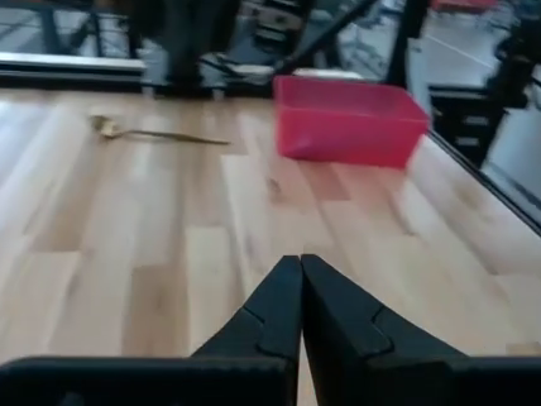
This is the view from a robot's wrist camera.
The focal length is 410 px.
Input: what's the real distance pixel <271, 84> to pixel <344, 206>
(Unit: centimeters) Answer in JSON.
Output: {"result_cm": 32.3}
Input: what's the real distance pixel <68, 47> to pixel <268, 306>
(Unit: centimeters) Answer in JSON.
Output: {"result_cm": 195.0}
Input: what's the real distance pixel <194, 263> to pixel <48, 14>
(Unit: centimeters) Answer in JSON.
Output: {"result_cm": 155.8}
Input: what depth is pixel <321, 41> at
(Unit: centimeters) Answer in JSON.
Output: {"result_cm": 65.1}
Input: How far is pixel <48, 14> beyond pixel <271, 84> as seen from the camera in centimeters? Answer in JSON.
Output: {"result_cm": 80.8}
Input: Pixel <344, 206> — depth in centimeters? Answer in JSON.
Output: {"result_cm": 43.2}
